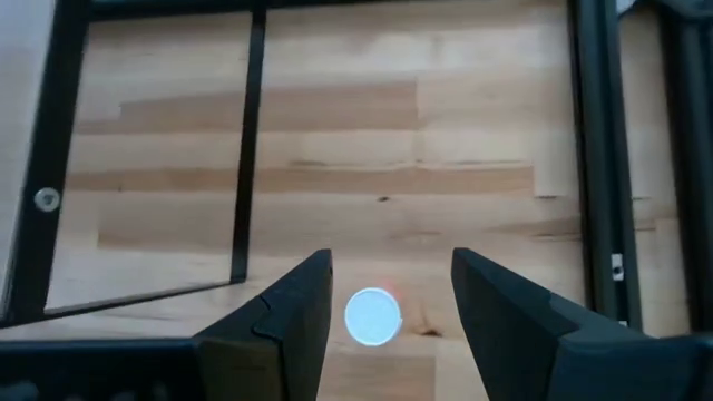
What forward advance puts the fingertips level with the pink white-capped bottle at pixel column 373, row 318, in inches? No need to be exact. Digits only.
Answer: 2
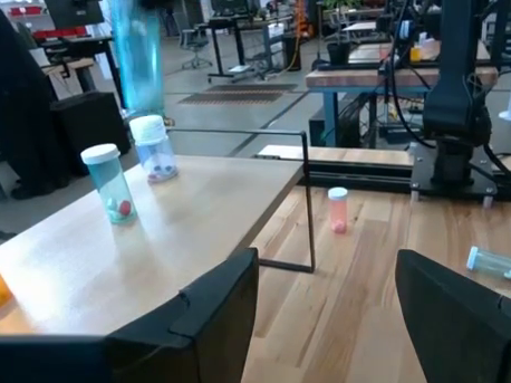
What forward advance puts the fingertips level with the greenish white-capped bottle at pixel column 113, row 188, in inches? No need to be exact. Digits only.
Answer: 7
